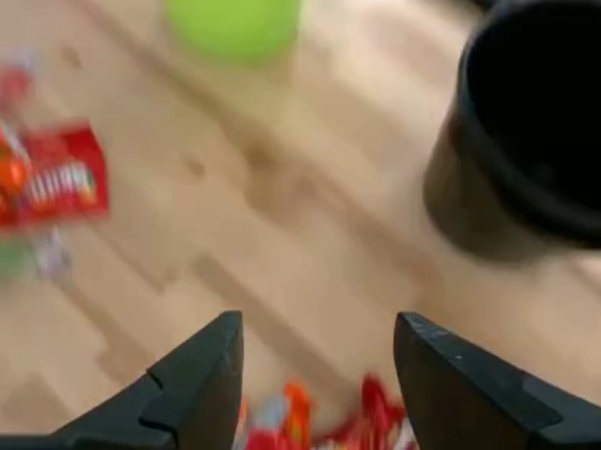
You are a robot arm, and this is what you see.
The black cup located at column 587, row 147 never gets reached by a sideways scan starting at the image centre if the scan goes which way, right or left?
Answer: left
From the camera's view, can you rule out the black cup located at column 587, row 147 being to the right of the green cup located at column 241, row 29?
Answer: no
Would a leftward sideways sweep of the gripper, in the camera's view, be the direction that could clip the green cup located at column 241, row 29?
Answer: yes
